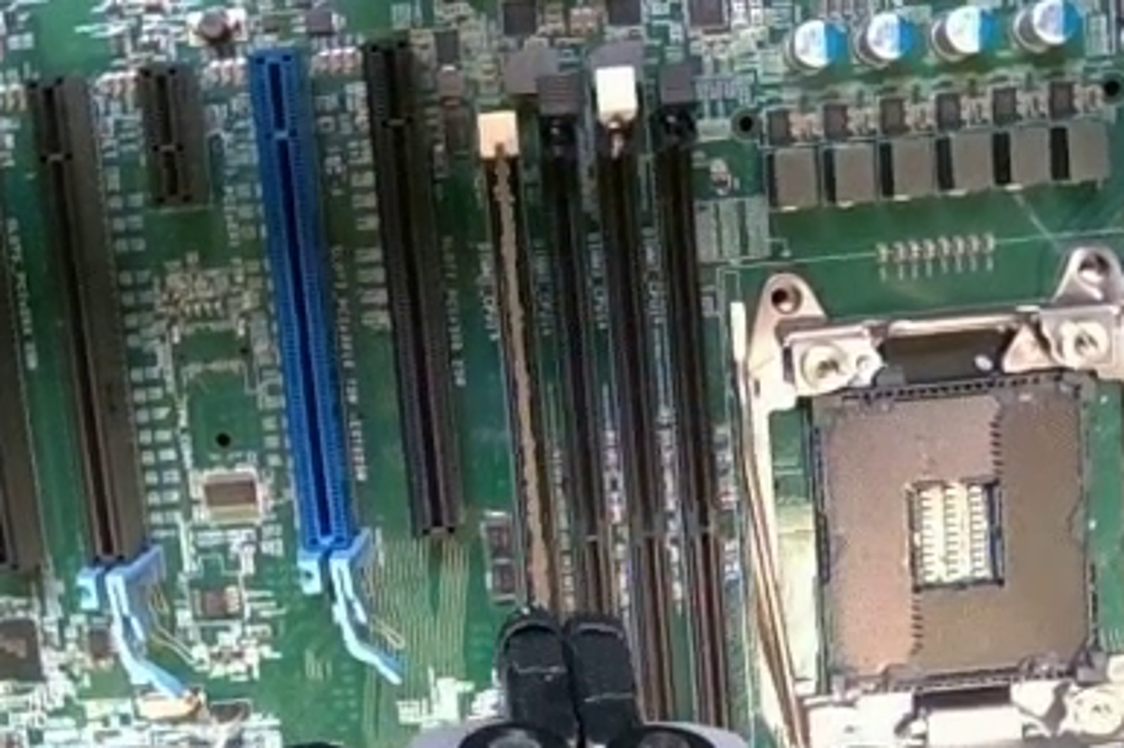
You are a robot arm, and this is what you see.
- Which is horizontally closer to the image's left edge, the empty processor socket seen at 953,525 or the ram seen at 511,379?
- the ram
- Suppose the ram seen at 511,379 is dragged straight away from the empty processor socket seen at 953,525. Which way does it move in the camera's view, right or left?
- left
